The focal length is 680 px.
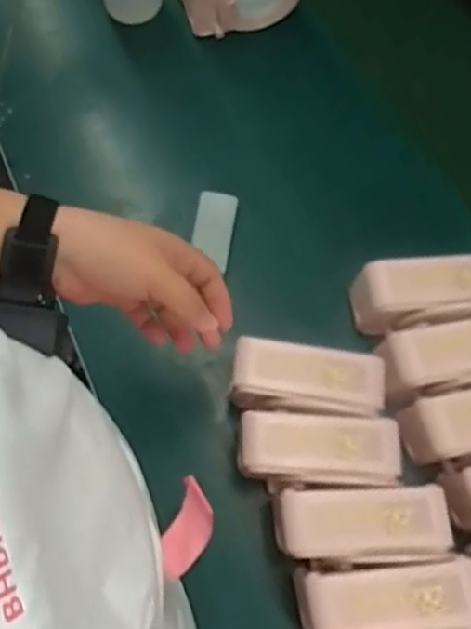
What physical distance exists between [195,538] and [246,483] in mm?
170

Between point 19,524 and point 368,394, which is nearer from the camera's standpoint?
point 19,524

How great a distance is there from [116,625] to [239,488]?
35.7cm

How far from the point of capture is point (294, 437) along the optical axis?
0.59 m

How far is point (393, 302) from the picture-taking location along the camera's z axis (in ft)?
2.09

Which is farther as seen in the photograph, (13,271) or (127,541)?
(13,271)

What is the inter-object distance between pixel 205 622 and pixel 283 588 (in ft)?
0.25

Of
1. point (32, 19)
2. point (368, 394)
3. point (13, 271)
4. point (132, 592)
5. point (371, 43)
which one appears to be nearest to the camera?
point (132, 592)

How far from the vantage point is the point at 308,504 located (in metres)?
0.58

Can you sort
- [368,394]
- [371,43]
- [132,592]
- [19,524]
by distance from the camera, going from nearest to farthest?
[19,524], [132,592], [368,394], [371,43]

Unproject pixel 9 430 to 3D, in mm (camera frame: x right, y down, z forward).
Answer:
(-95, 47, 292)

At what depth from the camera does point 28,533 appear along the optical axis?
0.924 feet

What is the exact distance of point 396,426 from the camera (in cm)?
60.5

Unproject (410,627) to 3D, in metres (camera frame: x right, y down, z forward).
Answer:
(0.119, 0.212, 0.557)

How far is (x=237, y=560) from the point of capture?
0.68 meters

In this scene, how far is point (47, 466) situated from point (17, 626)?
7.8 centimetres

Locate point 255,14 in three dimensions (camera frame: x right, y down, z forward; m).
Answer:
(0.027, -0.363, 0.780)

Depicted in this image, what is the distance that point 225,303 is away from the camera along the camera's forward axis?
1.708 ft

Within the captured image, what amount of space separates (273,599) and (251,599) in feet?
0.07

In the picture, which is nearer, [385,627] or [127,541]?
[127,541]

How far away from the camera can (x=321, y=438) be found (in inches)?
23.11

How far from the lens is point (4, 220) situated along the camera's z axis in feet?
1.39

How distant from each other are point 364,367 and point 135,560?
0.28 metres
